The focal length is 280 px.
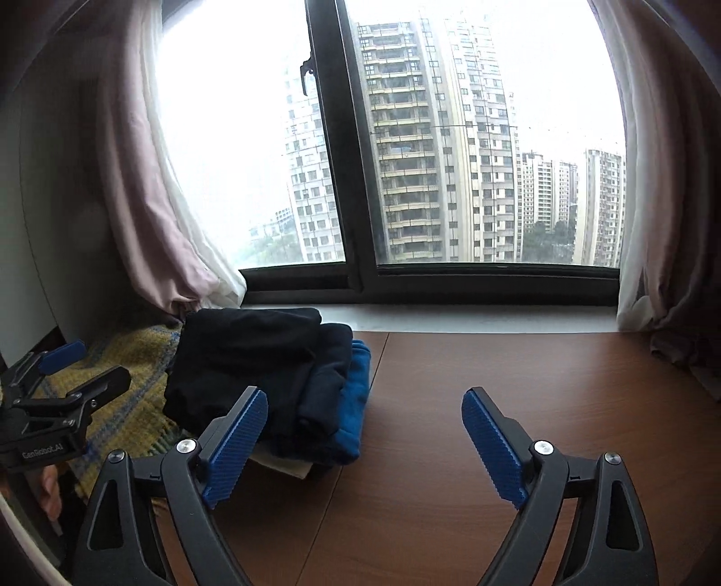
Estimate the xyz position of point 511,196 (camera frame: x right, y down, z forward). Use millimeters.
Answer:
(343, -256, 541)

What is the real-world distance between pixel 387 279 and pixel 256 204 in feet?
1.34

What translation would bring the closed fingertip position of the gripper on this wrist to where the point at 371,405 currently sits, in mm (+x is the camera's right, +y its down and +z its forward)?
(10, 120, 295)

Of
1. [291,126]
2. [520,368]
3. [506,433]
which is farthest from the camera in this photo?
[291,126]

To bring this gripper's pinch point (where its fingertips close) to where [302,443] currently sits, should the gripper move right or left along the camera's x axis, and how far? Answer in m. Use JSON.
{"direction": "left", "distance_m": 0.067}

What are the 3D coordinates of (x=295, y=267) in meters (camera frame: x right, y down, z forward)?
(-0.189, -0.110, 0.745)

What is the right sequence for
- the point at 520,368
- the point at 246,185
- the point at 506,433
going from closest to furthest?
the point at 506,433
the point at 520,368
the point at 246,185

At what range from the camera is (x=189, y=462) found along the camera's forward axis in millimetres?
63

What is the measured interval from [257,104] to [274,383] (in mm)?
645

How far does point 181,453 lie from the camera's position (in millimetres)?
65

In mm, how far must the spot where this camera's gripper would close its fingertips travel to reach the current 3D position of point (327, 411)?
164

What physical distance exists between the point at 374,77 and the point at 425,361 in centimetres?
61.7

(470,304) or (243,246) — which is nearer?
(470,304)

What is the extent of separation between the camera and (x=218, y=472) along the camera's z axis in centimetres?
6.9

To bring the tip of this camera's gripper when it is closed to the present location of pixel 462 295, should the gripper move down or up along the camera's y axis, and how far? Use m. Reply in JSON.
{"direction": "up", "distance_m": 0.063}

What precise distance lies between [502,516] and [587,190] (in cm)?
67.8

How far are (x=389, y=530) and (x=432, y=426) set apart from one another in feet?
0.55

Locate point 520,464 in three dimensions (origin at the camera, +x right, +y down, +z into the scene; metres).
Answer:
(0.048, 0.048, 0.065)

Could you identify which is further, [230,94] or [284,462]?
[230,94]

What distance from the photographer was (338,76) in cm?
43.7

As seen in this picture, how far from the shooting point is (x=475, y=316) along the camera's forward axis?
1.975 ft

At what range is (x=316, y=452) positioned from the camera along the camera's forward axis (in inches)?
10.64

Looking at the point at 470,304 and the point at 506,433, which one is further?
the point at 470,304

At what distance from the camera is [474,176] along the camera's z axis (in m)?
0.55

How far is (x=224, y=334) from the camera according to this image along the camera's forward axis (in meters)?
0.33

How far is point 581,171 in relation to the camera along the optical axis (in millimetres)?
435

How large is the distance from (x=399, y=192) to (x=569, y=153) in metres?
0.43
